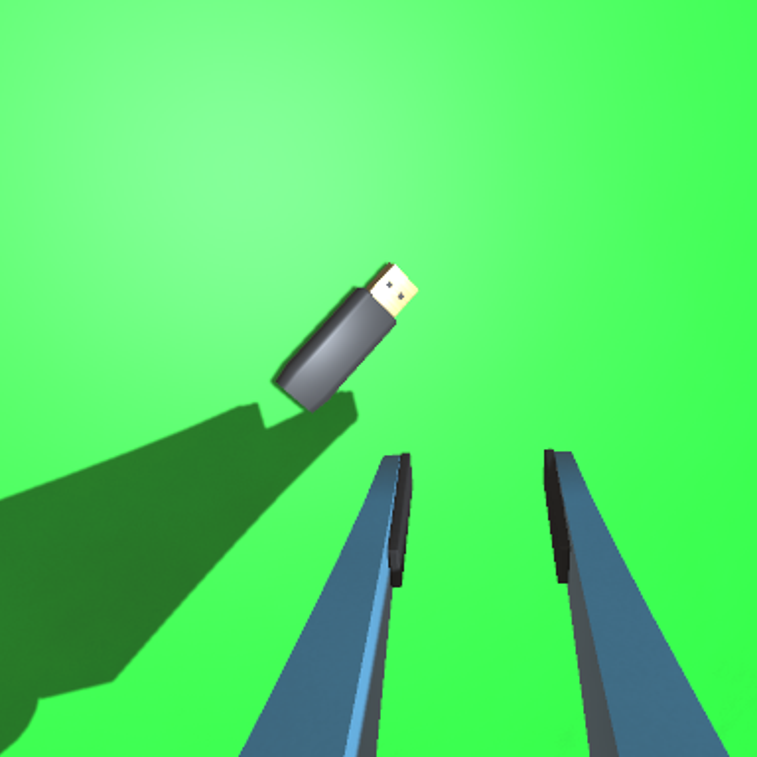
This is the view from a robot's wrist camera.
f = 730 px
How far is the spot at column 708, row 700 beyond where the jaws currently end, along the gripper axis? A rough figure will do. Answer in a sentence. The forward distance from the fingertips along the tool axis to the spot at column 708, row 700 is 4 inches.
Approach-axis distance from fingertips to the spot at column 438, row 430, please. A rough figure will do. Answer in a sentence. Along where the gripper points, the separation between its tips and the spot at column 438, row 430 is 3 inches.
pointing at the spot at column 22, row 401: required horizontal and vertical move
A rough figure will do. Answer in a sentence. Lining up the fingers on the spot at column 22, row 401 means moving them 5 inches to the left and 0 inches up.
Is the plug at column 345, row 338 still farther away than 1 inch along the line the tool tip is pointing? yep
Give me the in-plane correction for aiming the gripper at the spot at column 708, row 700. A rough figure will do. Answer in a sentence. Before approaching the spot at column 708, row 700, the arm must first move 5 inches to the right and 9 inches down.
Does the extended centerline of the gripper come within 1 inch of the spot at column 438, row 430? nope
What's the along-axis gap between the gripper tips and the spot at column 22, row 401? A rough figure will do. Answer in a sentence. Ignoring sideways offset, the spot at column 22, row 401 is ahead of the fingertips along the gripper's pointing direction by 1 inch.
